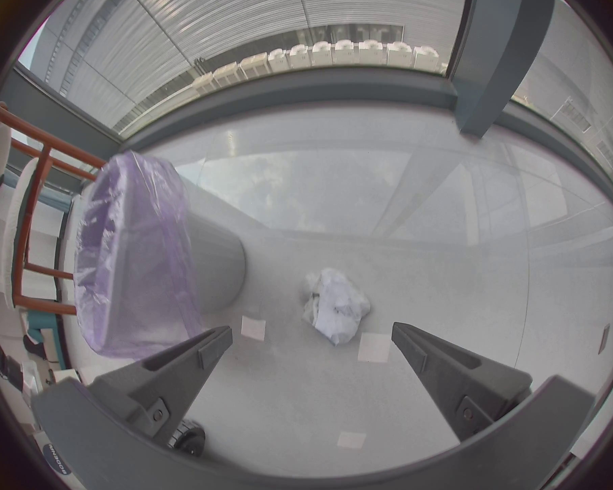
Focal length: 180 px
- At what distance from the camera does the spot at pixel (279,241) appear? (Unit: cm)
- 32.1 centimetres
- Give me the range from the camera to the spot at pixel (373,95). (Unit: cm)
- 31.8 centimetres
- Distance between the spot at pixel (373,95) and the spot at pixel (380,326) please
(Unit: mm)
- 490 millimetres
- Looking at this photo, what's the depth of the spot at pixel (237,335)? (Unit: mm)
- 309 millimetres
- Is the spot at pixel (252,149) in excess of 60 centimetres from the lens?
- no
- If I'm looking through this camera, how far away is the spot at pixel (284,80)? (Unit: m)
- 0.348 metres
